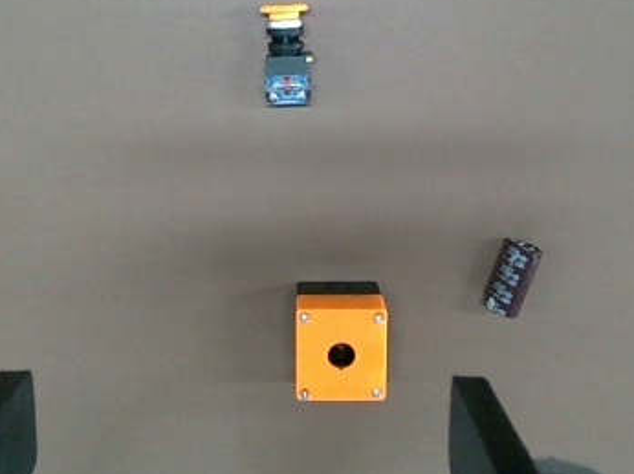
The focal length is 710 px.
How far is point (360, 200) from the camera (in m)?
0.603
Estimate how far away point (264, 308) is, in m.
0.619
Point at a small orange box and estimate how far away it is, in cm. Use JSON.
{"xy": [341, 317], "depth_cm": 55.5}
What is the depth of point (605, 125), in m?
0.591
